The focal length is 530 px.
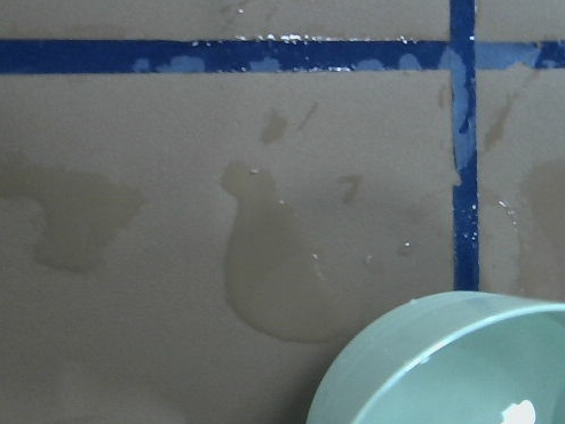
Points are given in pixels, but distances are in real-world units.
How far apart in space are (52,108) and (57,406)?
9.0 centimetres

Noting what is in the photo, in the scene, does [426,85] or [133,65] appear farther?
[426,85]

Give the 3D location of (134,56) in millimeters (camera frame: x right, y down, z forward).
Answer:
(-44, -47, 159)

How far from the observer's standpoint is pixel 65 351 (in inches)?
6.34

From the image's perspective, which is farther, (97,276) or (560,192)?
(560,192)

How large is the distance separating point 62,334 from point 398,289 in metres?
0.11

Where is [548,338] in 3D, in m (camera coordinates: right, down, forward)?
(0.091, 0.044, 0.184)

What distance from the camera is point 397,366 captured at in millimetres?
146

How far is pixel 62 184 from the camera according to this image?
0.16 m

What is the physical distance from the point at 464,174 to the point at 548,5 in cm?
6.9

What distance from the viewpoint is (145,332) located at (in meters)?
0.17

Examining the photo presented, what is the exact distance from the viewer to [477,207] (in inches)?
7.61

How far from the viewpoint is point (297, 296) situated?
0.18 metres

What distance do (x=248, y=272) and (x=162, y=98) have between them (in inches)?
2.41

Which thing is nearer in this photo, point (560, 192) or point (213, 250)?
point (213, 250)

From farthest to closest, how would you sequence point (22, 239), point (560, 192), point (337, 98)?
point (560, 192) → point (337, 98) → point (22, 239)

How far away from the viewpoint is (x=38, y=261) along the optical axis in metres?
0.16

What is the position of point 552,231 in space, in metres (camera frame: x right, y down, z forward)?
(0.102, 0.007, 0.202)

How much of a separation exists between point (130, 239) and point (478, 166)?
0.403 feet

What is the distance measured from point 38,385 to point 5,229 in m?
0.05

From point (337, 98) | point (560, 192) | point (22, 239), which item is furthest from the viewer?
point (560, 192)

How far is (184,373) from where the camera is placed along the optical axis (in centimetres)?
17.1

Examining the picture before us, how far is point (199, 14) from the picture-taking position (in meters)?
0.16
